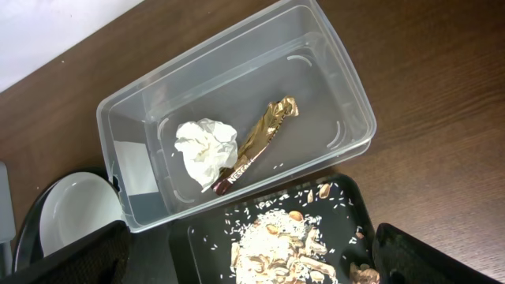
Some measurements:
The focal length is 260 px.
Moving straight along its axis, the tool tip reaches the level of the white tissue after 250 millimetres.
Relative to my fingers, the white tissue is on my left.
